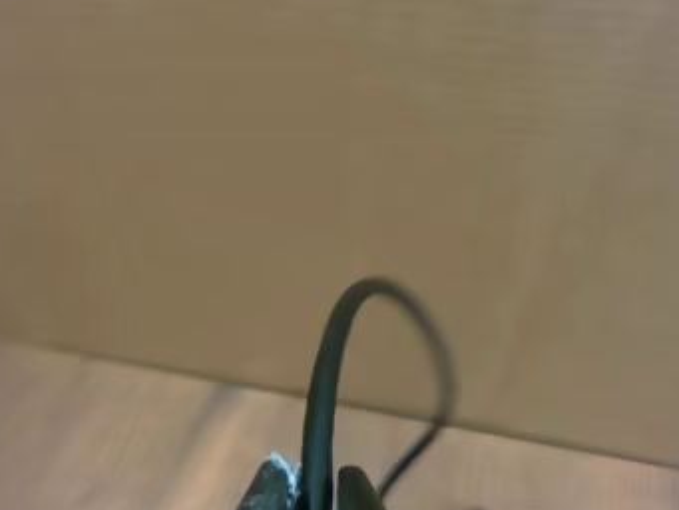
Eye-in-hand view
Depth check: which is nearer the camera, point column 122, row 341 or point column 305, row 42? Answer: That's point column 305, row 42.
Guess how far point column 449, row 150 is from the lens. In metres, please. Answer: That's 0.330 meters.
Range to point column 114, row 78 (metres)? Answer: 0.340 meters.
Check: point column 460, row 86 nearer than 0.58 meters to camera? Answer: yes
